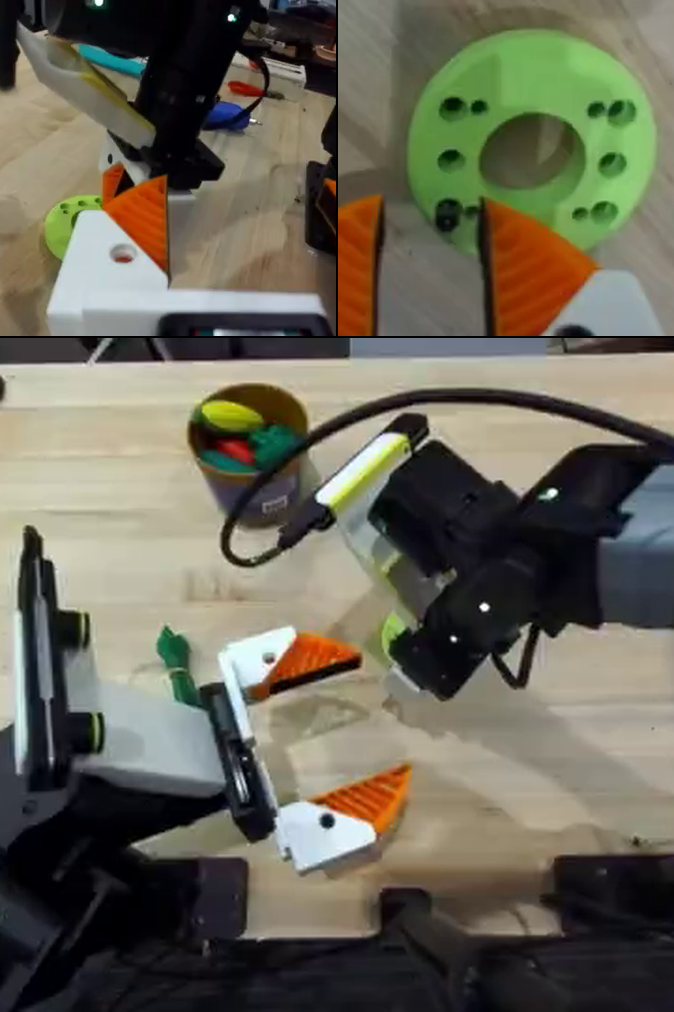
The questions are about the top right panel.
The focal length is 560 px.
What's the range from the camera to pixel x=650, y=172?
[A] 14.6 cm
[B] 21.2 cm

[B] 21.2 cm

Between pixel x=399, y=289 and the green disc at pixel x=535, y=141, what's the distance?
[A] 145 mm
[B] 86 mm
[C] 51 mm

[B] 86 mm

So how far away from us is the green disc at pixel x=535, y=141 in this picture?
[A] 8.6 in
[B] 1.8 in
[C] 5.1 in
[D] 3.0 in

[A] 8.6 in

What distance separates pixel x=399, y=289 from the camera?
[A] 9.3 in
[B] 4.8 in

[A] 9.3 in

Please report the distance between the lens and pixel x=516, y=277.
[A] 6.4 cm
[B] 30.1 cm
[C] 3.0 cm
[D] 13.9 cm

[D] 13.9 cm

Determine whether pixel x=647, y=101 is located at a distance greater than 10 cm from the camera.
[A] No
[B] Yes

[B] Yes

